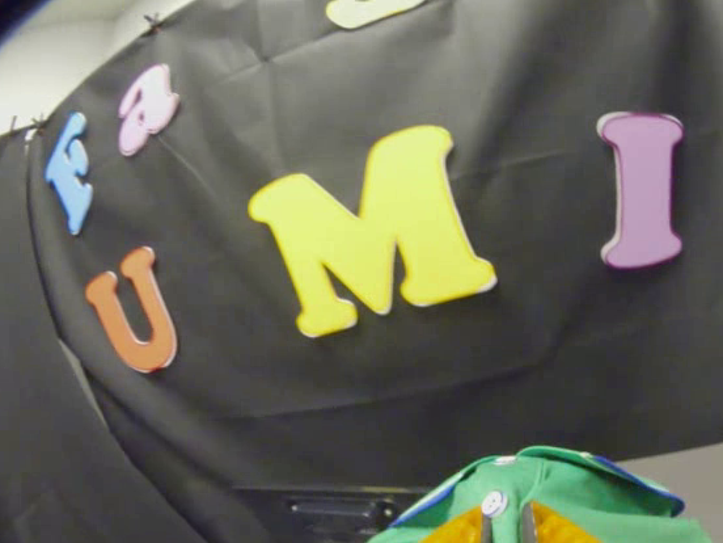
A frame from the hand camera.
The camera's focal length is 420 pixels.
Prompt: Guess how far the point at (342, 131) is from the lens. Give it in cm. No need to be exact.
Response: Roughly 65 cm.

Prompt: quick check: the point at (379, 453) or the black cloth wall at (502, 363) closer to cam?
Response: The black cloth wall at (502, 363).

Prompt: How far is the black cloth wall at (502, 363) from the point at (295, 203) in cm? No need to be exact.
Response: Roughly 46 cm.

Prompt: Say the depth of the point at (701, 311). Give it in cm. No need to be exact.
Response: Roughly 51 cm.

Prompt: closest to cam between the point at (295, 203) and the point at (618, 122)?
Response: The point at (618, 122).

Prompt: How far would I have to move to get from the point at (618, 122) to the point at (342, 131) in a straight line in cm? No need to be exact.
Response: Roughly 42 cm.

